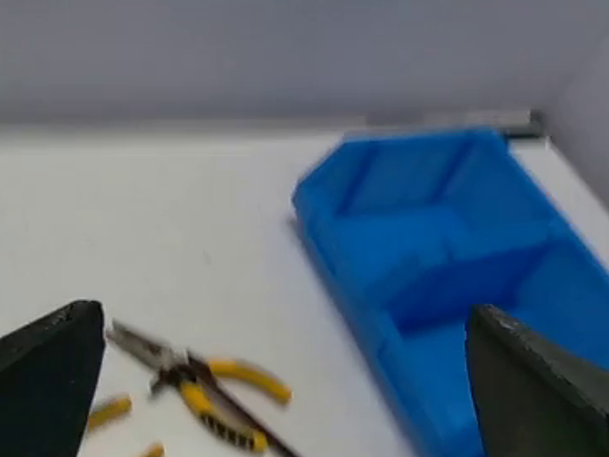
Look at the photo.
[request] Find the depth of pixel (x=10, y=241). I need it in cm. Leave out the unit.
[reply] 59.4
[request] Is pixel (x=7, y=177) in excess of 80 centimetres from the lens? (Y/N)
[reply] N
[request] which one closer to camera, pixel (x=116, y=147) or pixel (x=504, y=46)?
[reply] pixel (x=116, y=147)
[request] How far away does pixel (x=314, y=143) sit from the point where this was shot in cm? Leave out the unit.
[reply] 82.0
